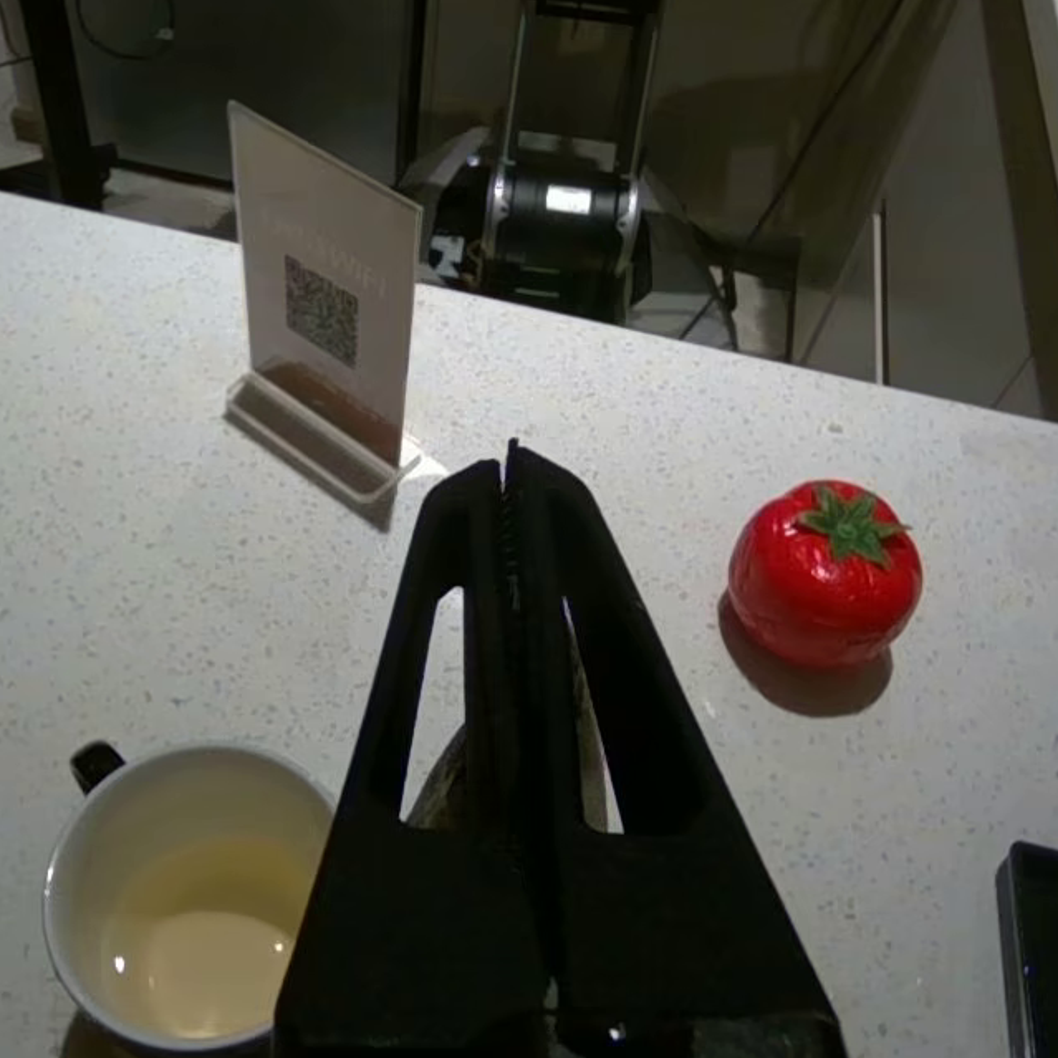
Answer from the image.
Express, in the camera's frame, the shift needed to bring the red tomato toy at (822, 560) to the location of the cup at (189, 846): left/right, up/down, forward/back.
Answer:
Left 9.5 in, then down 3.7 in, then back 3.0 in.
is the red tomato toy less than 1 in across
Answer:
No.
